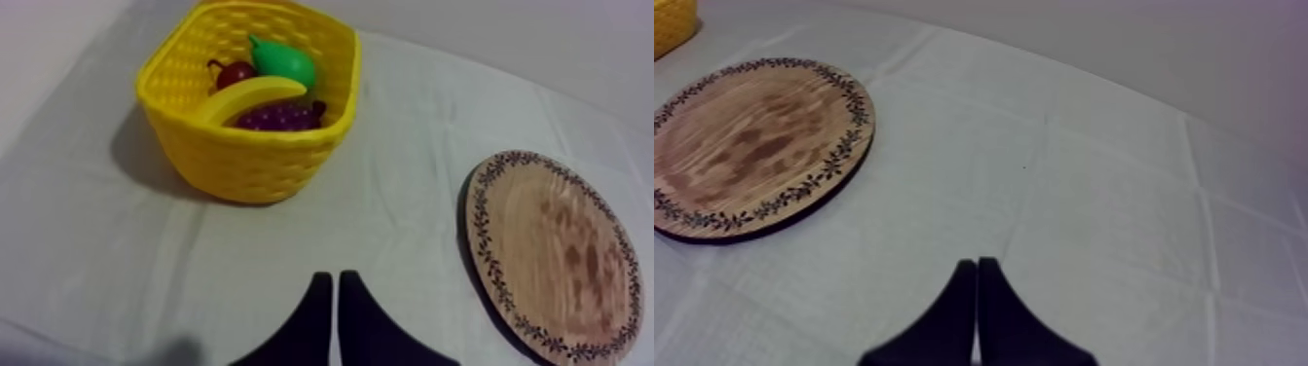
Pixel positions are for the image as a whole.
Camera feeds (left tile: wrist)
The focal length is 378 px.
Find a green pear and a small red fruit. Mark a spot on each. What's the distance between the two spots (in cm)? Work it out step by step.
Green pear: at (281, 60), depth ≈ 40.4 cm
Small red fruit: at (235, 72), depth ≈ 42.0 cm
Difference across the image ≈ 5.8 cm
Depth difference = 42.0 - 40.4 = 1.6 cm
Distance = sqrt(difference across the image^2 + depth difference^2) = sqrt(5.8^2 + 1.6^2) = 6.0 cm
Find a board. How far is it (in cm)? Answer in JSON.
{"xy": [555, 254], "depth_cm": 38.7}
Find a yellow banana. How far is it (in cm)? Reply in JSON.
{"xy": [244, 96], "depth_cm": 37.9}
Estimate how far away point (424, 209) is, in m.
0.40
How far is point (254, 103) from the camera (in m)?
0.38
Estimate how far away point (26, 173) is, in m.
0.35
